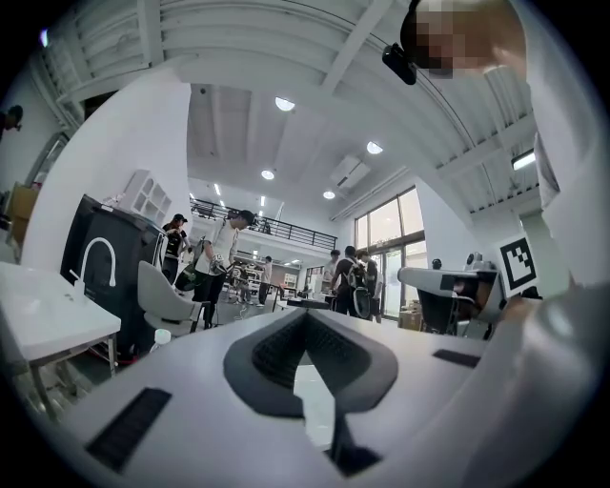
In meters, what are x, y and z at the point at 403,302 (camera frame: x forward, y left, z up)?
(3.650, -2.960, -1.826)

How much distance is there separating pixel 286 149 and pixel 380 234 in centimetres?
489.0

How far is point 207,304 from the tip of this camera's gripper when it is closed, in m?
0.972

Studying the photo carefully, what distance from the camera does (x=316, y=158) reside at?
5108 millimetres

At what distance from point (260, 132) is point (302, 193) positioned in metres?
3.355

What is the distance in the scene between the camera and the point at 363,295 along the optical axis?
2.109m

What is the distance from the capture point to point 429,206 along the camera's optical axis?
3.377 meters

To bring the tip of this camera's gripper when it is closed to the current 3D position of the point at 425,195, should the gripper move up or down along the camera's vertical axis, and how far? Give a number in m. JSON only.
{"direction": "up", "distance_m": 1.475}

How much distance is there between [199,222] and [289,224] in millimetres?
3953

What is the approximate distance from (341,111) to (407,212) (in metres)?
4.627

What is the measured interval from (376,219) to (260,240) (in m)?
4.960

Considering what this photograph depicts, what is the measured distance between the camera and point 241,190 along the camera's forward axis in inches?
268.46

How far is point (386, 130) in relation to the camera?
115.7 centimetres

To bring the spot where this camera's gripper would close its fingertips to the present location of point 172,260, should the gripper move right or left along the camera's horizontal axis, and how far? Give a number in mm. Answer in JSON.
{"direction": "left", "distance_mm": 1968}

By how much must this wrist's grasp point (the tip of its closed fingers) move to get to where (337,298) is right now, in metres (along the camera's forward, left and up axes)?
(1.959, -0.487, -0.810)

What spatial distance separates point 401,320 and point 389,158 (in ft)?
17.053

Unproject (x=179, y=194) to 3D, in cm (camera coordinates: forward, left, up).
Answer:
(245.9, 272.7, 102.8)

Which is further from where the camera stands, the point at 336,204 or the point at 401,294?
the point at 336,204

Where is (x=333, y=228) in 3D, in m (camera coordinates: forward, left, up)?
(7.444, -1.466, 0.728)

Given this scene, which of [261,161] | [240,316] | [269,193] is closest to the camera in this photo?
[240,316]

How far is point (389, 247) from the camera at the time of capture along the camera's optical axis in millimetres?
4638

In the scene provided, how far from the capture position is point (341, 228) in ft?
23.960

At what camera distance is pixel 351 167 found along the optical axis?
483.7cm

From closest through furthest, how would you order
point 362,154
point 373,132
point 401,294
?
point 373,132
point 401,294
point 362,154

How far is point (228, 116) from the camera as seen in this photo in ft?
11.940

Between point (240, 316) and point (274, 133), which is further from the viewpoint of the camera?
point (274, 133)

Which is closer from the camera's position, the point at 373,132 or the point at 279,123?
the point at 373,132
